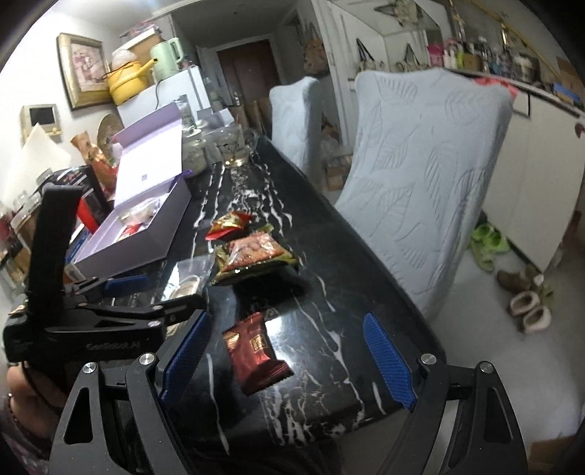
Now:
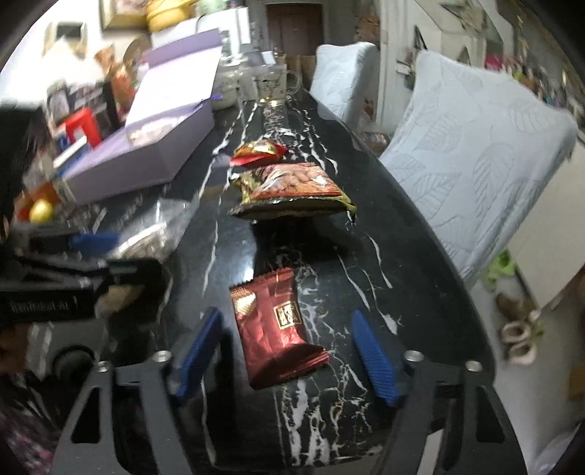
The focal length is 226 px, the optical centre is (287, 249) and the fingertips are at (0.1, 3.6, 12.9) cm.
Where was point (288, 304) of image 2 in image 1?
[258, 336]
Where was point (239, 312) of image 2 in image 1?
[230, 347]
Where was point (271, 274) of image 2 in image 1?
[247, 319]
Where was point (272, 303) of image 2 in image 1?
[248, 338]
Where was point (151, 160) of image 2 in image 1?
[146, 243]
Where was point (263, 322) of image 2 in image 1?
[244, 350]
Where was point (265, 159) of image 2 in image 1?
[231, 232]
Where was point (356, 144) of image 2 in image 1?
[311, 191]
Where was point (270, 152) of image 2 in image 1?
[234, 225]
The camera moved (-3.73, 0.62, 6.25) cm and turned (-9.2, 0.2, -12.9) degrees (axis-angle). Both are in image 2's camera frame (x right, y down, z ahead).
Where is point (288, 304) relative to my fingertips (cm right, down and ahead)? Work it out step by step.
Same point in image 1: (258, 336)
Lens distortion: too large to triangulate
Depth by eye ~ 12.0 cm
Right of the camera = (x - centre x) * depth / focal length = (288 - 287) * 12.0 / 226 = 0.1 cm
Down from the camera = (y - centre y) * depth / focal length = (304 - 249) * 12.0 / 226 = 2.9 cm
From the fingertips = (right, down, depth) - fingertips = (0.1, 2.9, 12.0) - (0.1, 3.6, 12.9) = (0.0, -0.7, -0.9) cm
Is that point where the fingertips would close? yes
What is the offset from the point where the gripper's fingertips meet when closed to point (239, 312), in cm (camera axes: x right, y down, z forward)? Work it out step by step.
Same point in image 1: (230, 347)
Lens distortion: too large to triangulate
Depth by eye ~ 12.6 cm
Right of the camera ~ -2.8 cm
Down from the camera ~ 3.7 cm
From the fingertips = (right, down, depth) - fingertips = (-2.8, 3.7, 12.6) - (0.1, 3.6, 12.9) = (-2.9, 0.1, -0.3) cm
Is that point where the fingertips would close? maybe
